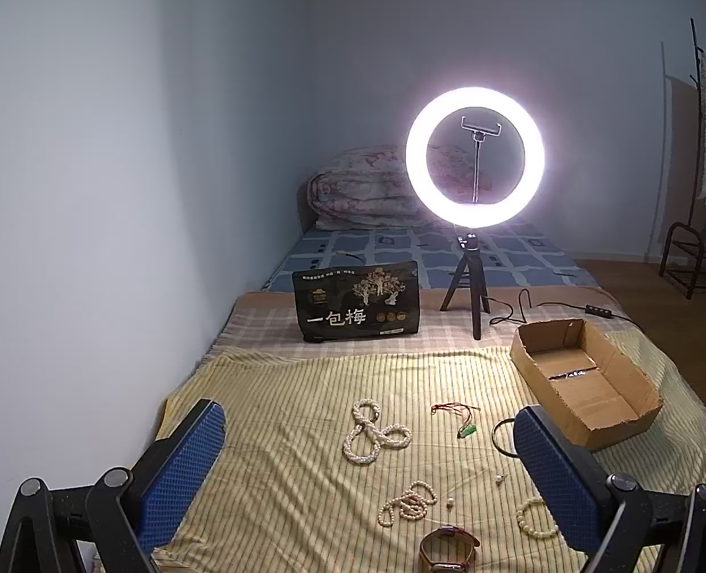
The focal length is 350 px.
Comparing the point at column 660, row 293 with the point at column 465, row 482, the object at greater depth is the point at column 660, row 293.
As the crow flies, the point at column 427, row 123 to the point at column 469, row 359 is 41.5 centimetres.
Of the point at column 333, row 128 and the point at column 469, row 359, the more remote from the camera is the point at column 333, row 128.
